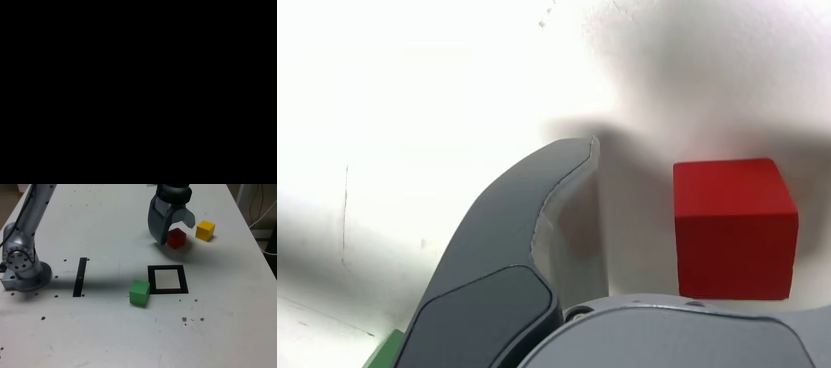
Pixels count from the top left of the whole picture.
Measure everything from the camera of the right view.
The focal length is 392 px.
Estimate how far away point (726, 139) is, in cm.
15.8
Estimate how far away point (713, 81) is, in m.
0.15
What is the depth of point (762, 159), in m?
0.16
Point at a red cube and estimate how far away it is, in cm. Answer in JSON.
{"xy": [735, 226], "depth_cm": 13.0}
